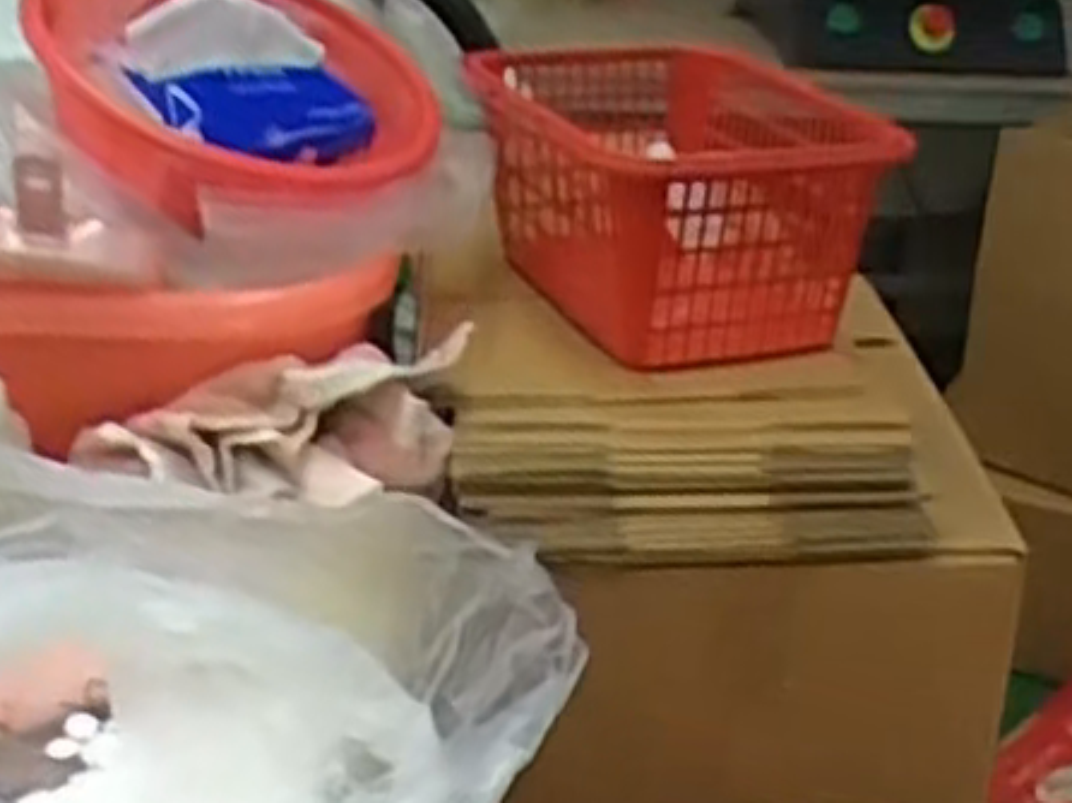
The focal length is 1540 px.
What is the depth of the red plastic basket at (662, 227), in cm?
96.9
